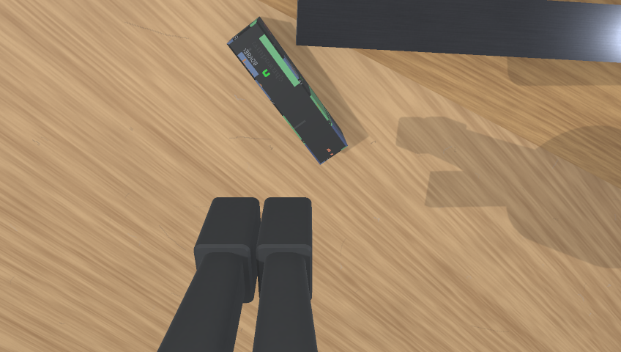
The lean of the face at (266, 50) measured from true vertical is 90°.
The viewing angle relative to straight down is 24°.
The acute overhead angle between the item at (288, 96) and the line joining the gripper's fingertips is 54°.
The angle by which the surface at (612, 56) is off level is 0°.
